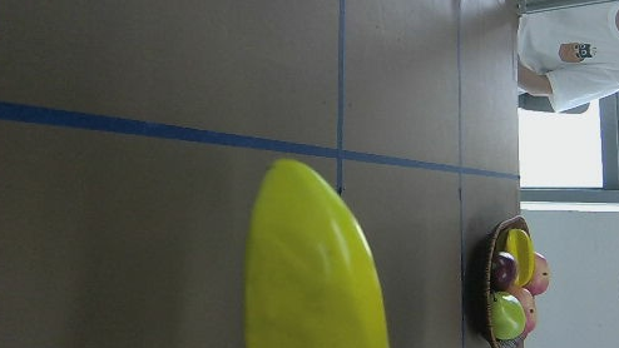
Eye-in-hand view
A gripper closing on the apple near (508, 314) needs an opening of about 5.3 centimetres.
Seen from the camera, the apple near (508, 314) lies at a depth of 92.8 centimetres.
